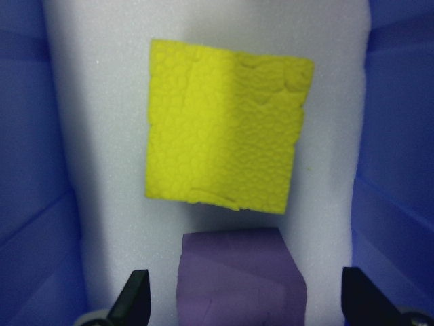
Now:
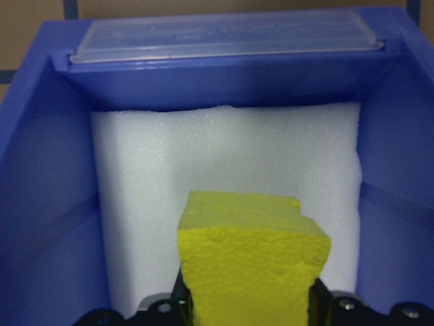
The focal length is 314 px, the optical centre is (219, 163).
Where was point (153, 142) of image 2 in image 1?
out of view
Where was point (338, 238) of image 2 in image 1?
[338, 103]
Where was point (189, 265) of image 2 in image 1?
moved
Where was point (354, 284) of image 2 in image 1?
[353, 162]
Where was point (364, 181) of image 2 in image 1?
[374, 28]
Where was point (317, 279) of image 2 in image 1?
on the gripper
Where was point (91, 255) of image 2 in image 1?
[40, 108]
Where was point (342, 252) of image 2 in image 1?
[342, 121]
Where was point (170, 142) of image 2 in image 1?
out of view
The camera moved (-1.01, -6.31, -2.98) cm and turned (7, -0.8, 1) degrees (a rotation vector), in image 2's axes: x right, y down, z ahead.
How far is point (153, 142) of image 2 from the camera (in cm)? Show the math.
In image 1: out of view, so can't triangulate
Depth by eye: about 19.7 cm
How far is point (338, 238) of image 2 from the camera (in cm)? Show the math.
In image 1: (338, 103)
Lens distortion: small
Without the rotation = (338, 103) rotated by (-7, 0.8, -1) degrees = (340, 140)
Shift in y = 140 - 238 = -98 px
Pixels from centre = 140 - 163 = -23 px
Depth = (focal length * move down - pixels from centre * move ahead) / shift = (314 * (-6.31) - (-23) * (-2.98)) / (-98) = (-1981.34 - 68.54) / (-98) = -2049.88 / (-98) = 20.9 cm
